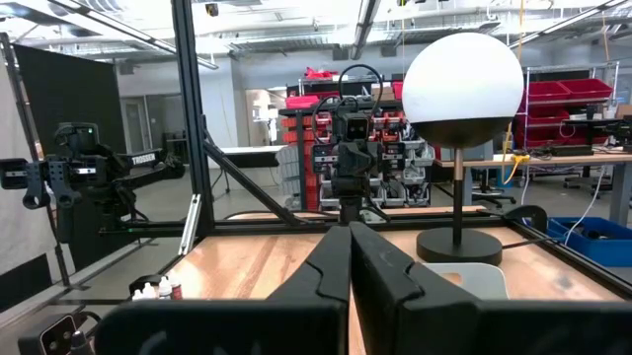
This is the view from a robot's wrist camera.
Does the spot at (436,25) or the spot at (576,114) sit farther from the camera? Reply in plain English. The spot at (436,25) sits farther back.
Does the spot at (382,244) or the spot at (248,48) sit farther from the camera? Reply in plain English. The spot at (248,48) sits farther back.
Does the spot at (482,136) or the spot at (250,68) sit farther from the camera? Reply in plain English. The spot at (250,68) sits farther back.
